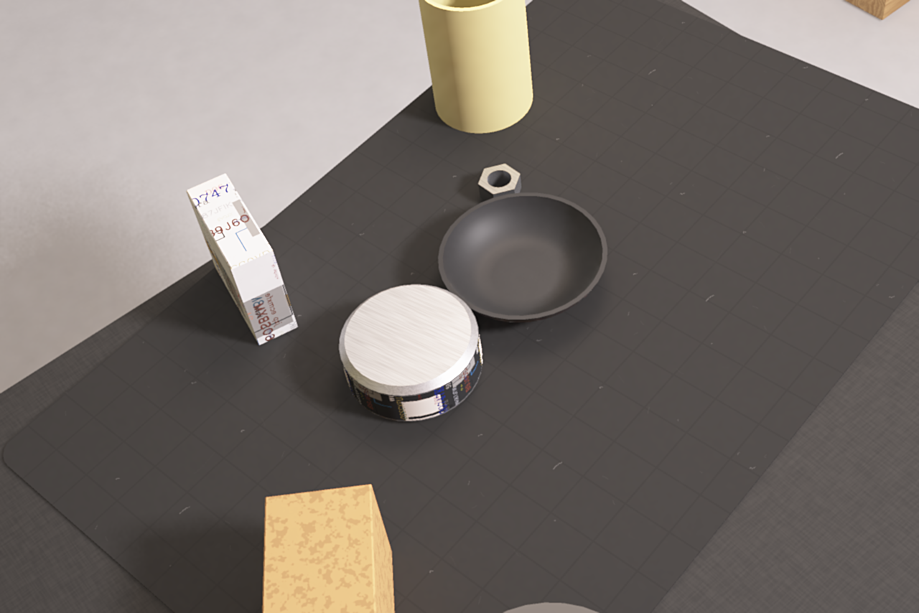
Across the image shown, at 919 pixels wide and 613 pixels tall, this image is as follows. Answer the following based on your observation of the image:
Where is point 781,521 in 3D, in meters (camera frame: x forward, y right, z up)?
(0.711, 0.178, -0.119)

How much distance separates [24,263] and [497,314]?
4.271ft

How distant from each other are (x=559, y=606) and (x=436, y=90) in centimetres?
42.3

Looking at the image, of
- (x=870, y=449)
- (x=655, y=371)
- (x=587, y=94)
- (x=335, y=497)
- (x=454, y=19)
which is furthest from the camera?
(x=587, y=94)

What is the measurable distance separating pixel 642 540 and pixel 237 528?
0.760ft

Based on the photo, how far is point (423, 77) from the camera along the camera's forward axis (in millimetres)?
2078

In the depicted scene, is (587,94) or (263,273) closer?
(263,273)

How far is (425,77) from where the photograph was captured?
207.8 centimetres

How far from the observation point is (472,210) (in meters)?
0.85

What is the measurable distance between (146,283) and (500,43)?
1.10m

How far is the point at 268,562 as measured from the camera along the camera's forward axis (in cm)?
64.4

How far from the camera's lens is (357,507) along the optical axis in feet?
2.16

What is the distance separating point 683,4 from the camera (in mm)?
1003

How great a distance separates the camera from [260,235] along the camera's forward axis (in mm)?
785

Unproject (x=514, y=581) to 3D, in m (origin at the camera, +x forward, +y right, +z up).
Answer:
(0.704, 0.030, -0.150)

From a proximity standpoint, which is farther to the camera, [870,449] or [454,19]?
[454,19]

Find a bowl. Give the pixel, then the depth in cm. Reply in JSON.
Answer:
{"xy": [523, 256], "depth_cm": 84.8}

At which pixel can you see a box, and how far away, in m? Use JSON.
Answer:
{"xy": [243, 258], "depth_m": 0.775}

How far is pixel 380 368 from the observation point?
0.76 metres
